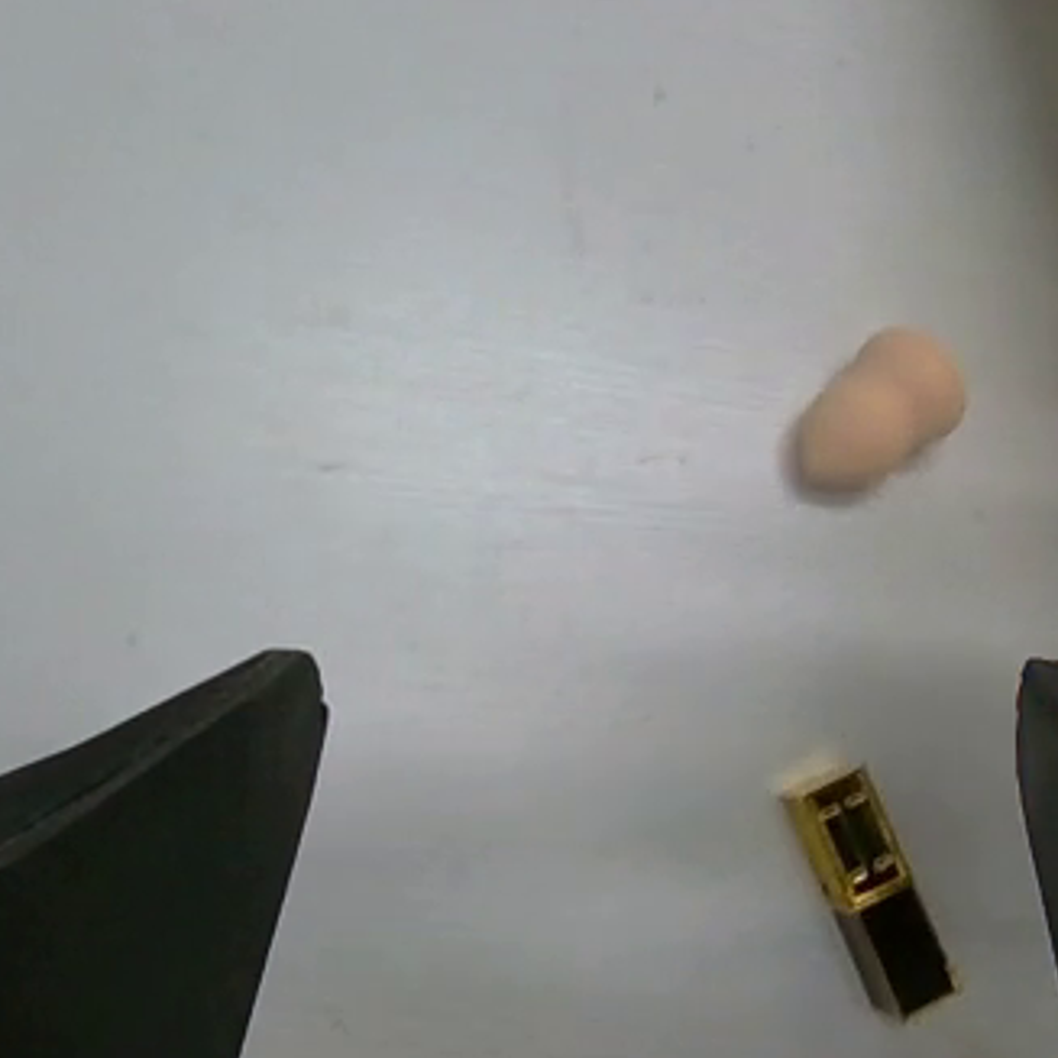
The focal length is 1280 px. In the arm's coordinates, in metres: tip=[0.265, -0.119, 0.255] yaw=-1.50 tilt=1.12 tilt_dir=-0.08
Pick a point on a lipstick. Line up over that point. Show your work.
Lipstick: at (871, 881)
Going straight down, the gripper lands at: (460, 769)
Offset right in the image ~ 0.122 m
Offset up in the image ~ -0.033 m
Image right, in the arm's axes = (cos(yaw), sin(yaw)) = (cos(-1.50), sin(-1.50)) = (0.071, -0.997)
Image up, in the arm's axes = (-sin(yaw), cos(yaw)) = (0.997, 0.071)
Move = offset right * image right + offset up * image up = 0.122 * (0.071, -0.997) + (-0.033) * (0.997, 0.071) = (-0.024, -0.124) m
Goal = tip + move = (0.265, -0.119) + (-0.024, -0.124) = (0.241, -0.243) m
Distance to move = sqrt((-0.024)**2 + (-0.124)**2) = 0.126 m
Lined up before the move (within 0.02 m)? 0.126 >= 0.02, so no
